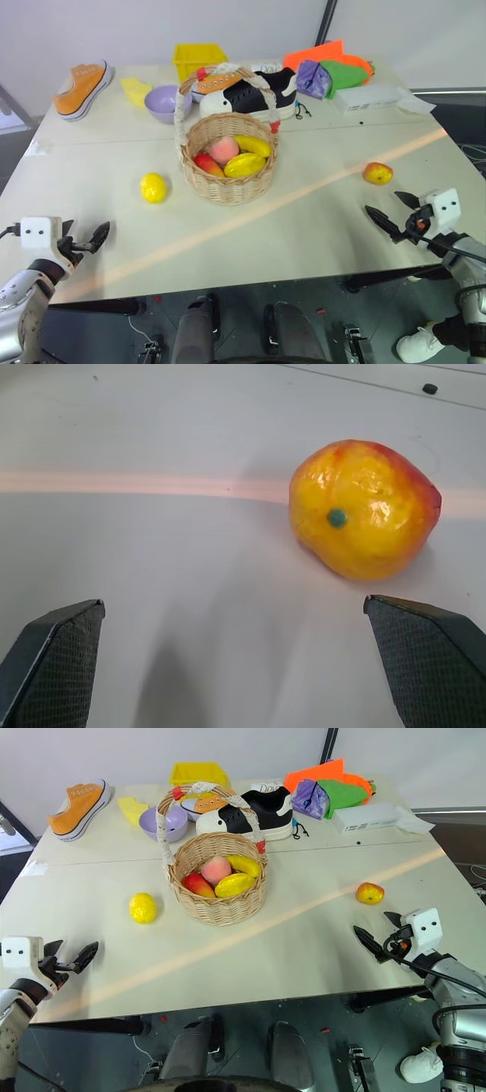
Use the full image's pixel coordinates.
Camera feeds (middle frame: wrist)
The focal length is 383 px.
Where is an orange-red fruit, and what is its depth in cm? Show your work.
Position in the image: (364, 508)
Opposite edges: (305, 460), (416, 555)
Apparent size = √((416 - 305)² + (555 - 460)²) = 146 px
Actual size ≈ 5.9 cm
Depth = focal length · actual size / apparent size = 383 · 5.9 / 146 = 15.5 cm
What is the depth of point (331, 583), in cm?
17.0
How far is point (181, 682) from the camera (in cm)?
13.0
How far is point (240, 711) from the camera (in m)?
0.126
